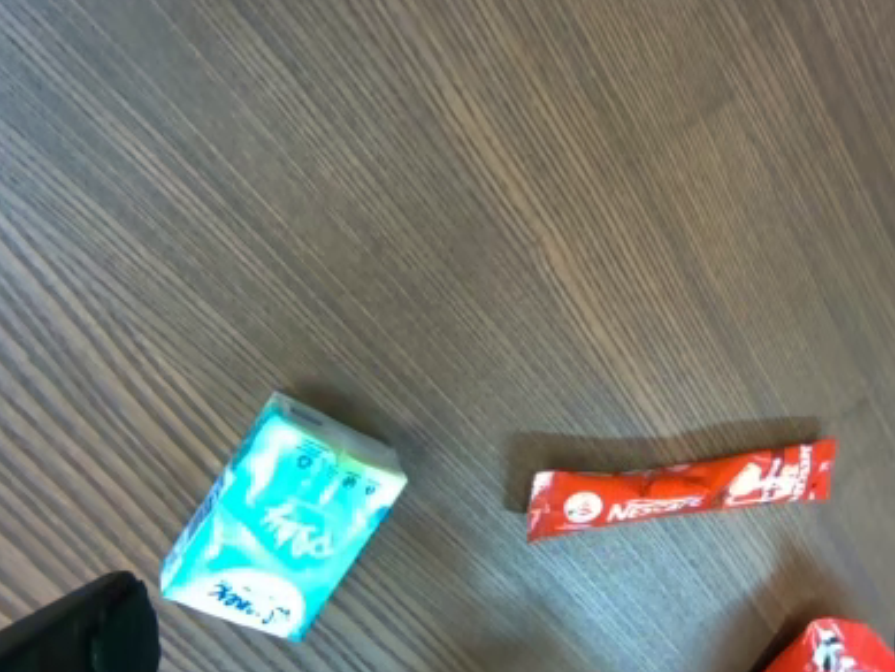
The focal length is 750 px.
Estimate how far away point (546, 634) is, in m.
0.34
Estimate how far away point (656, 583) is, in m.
0.35
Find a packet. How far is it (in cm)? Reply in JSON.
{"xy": [309, 484], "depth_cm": 24.4}
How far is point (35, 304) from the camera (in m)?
0.23
